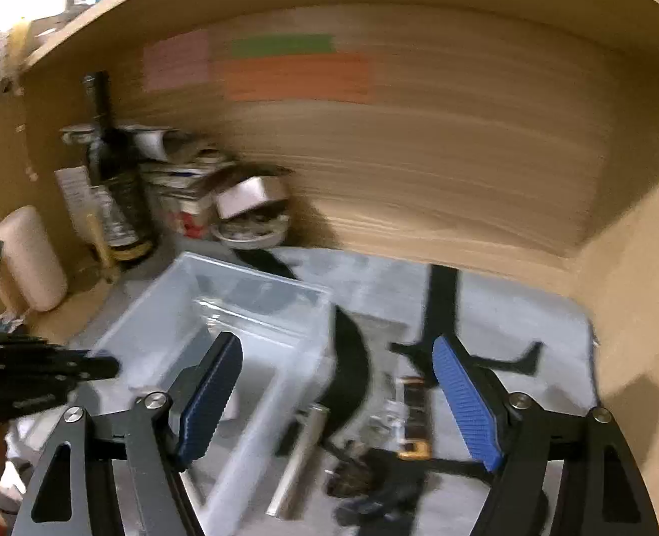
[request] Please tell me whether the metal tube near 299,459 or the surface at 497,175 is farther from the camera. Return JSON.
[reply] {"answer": "surface at 497,175"}
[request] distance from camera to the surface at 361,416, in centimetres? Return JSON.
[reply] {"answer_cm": 24.3}
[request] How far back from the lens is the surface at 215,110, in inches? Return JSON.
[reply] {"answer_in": 15.7}
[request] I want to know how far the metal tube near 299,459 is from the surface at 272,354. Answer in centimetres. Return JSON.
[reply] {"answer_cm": 11.5}
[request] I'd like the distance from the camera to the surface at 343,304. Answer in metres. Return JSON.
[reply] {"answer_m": 0.349}
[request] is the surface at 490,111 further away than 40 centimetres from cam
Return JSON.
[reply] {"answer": false}
